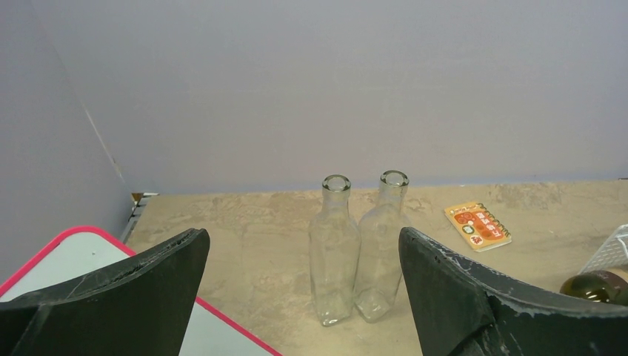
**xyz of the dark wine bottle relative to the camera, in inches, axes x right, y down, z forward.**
15.1, 5.7, 17.0

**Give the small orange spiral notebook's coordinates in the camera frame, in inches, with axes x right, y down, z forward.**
12.2, 3.8, 23.5

